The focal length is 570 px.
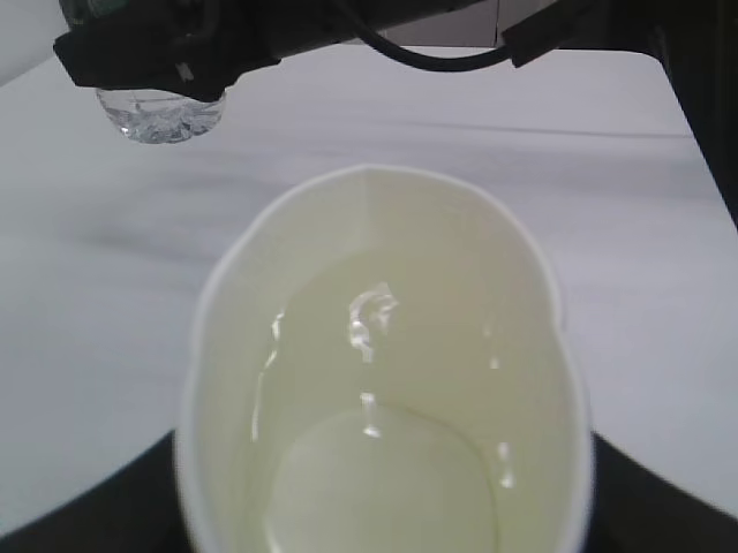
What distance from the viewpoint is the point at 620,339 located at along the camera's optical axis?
24.4cm

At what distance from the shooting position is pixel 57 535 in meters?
0.064

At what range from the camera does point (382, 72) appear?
488 mm

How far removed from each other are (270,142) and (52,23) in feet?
1.126

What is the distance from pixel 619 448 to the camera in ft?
0.666

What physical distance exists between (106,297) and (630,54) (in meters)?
0.452

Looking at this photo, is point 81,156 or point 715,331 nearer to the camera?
point 715,331

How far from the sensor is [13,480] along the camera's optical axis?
0.207 m

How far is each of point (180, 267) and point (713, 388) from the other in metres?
0.248

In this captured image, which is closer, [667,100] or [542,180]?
[542,180]

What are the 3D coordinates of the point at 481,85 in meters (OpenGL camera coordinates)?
(0.090, 0.137, -0.455)

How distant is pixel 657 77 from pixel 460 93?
0.155 meters

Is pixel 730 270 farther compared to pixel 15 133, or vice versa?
pixel 15 133

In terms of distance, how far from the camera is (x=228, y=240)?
1.023ft

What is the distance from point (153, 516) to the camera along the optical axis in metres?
0.068

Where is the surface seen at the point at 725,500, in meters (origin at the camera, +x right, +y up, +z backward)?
(0.118, -0.080, -0.189)

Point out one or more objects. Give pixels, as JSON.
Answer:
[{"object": "water", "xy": [382, 416]}]

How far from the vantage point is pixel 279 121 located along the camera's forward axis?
0.423 metres
